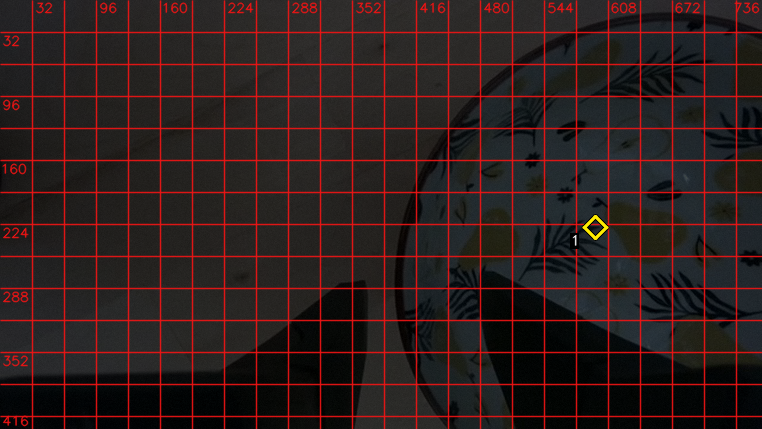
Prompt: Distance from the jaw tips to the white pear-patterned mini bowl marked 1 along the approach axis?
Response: roughly 33 mm

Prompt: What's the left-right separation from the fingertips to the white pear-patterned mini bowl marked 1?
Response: right: 67 mm

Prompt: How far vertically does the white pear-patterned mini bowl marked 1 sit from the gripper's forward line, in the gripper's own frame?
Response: up: 5 mm

